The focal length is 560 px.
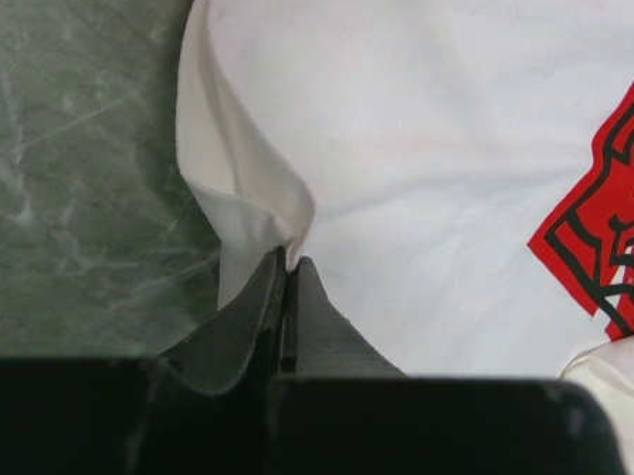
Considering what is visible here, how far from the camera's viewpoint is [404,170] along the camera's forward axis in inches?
9.33

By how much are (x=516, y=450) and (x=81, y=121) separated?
16.6cm

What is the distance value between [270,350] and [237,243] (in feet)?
0.36

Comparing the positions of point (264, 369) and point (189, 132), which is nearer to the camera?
point (264, 369)

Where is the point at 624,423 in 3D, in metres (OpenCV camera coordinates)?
(0.218, 0.131, 0.399)

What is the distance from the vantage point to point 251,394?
0.04 meters

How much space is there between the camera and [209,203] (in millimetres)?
188

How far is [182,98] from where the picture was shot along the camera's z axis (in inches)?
7.06

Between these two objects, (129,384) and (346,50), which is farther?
(346,50)

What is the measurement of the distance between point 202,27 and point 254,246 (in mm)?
73

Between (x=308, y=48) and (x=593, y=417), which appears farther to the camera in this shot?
(x=308, y=48)

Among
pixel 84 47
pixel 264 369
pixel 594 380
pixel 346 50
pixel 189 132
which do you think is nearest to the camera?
pixel 264 369

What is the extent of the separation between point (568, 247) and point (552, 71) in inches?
4.15

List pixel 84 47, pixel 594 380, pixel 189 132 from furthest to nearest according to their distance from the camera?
pixel 594 380, pixel 189 132, pixel 84 47

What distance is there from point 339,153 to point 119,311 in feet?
0.33

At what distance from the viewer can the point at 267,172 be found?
0.20 meters

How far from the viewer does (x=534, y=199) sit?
289 mm

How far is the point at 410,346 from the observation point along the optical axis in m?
0.28

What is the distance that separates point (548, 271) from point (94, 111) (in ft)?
0.84

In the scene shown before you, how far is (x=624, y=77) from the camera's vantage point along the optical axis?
29.3 centimetres

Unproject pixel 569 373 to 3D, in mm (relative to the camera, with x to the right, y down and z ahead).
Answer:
(164, 88, 367)

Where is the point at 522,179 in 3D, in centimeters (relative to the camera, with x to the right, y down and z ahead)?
(10.3, -2.9, 27.7)

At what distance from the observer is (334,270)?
0.779 ft
